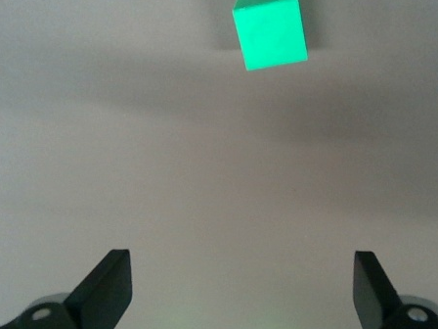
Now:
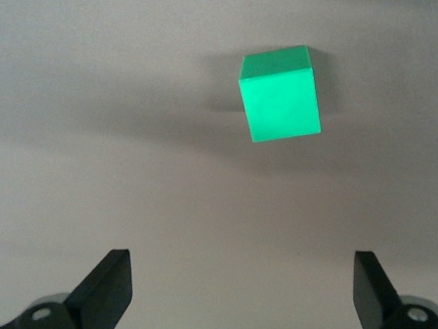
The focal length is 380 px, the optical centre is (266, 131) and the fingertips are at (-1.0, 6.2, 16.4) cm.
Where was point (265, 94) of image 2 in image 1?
[256, 22]
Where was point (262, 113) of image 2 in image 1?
[254, 41]
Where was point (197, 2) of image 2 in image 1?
out of view
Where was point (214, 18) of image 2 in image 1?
out of view
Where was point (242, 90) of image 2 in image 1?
[236, 20]
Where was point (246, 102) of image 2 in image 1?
[240, 31]
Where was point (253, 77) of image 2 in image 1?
[245, 7]
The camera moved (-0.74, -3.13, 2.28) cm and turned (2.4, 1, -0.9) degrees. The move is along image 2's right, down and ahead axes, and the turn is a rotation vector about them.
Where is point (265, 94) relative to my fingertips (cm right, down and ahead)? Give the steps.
In image 1: (256, 22)
Lens distortion: small
With the camera's turn undone = (256, 22) rotated by (-2.4, -1, 0.9) degrees = (251, 39)
Disparity in y = 39 - 94 = -55 px
Pixels from centre = 39 - 131 = -92 px
Depth = (focal length * move down - pixels from centre * move ahead) / disparity = (380 * (-3.13) - (-92) * 2.28) / (-55) = (-1189.4 - (-209.76)) / (-55) = -979.64 / (-55) = 17.8 cm
Right of the camera = (x - centre x) * depth / focal length = (265 - 266) * 17.8 / 380 = 0.0 cm
Down from the camera = (y - centre y) * depth / focal length = (94 - 131) * 17.8 / 380 = -1.7 cm
Offset = (right, down, depth) - fingertips = (0.0, -1.7, 17.8) - (-1.0, 6.2, 16.4) = (1.0, -7.9, 1.4) cm
Would closing now pinch that exact spot? no
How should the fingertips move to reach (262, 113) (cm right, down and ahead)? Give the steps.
In image 1: (254, 41)
Lens distortion: small
With the camera's turn undone = (254, 41) rotated by (-2.4, -1, 0.9) degrees = (249, 57)
Disparity in y = 57 - 113 = -56 px
Pixels from centre = 57 - 131 = -74 px
Depth = (focal length * move down - pixels from centre * move ahead) / disparity = (380 * (-3.13) - (-74) * 2.28) / (-56) = (-1189.4 - (-168.72)) / (-56) = -1020.68 / (-56) = 18.2 cm
Right of the camera = (x - centre x) * depth / focal length = (262 - 266) * 18.2 / 380 = -0.2 cm
Down from the camera = (y - centre y) * depth / focal length = (113 - 131) * 18.2 / 380 = -0.9 cm
Offset = (right, down, depth) - fingertips = (-0.2, -0.9, 18.2) - (-1.0, 6.2, 16.4) = (0.8, -7.1, 1.8) cm
Would closing now pinch that exact spot? no
